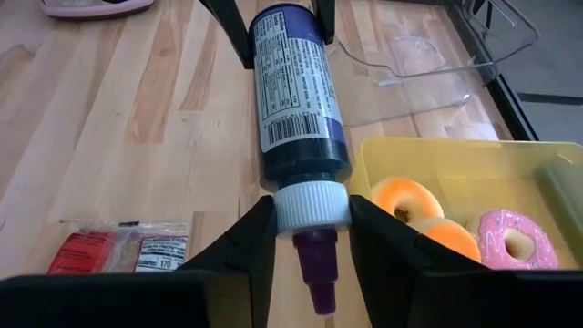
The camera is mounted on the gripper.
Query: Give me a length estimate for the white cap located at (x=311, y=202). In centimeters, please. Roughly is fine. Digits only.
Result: 2
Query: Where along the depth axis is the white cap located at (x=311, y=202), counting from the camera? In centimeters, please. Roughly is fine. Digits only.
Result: 9
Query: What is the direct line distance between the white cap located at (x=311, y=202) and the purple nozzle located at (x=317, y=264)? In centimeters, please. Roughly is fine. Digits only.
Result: 2
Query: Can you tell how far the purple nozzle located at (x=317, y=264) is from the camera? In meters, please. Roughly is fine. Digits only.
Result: 0.09
